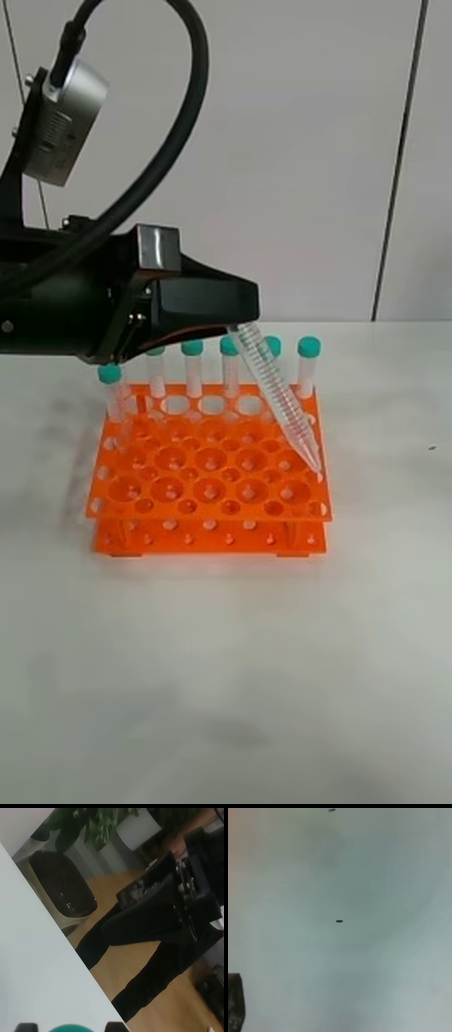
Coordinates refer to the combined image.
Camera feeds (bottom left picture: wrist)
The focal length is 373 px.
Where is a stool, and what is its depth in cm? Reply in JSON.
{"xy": [62, 884], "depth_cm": 140.3}
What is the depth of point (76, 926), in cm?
143.3
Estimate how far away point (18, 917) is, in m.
0.63
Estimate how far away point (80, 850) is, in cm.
270.3
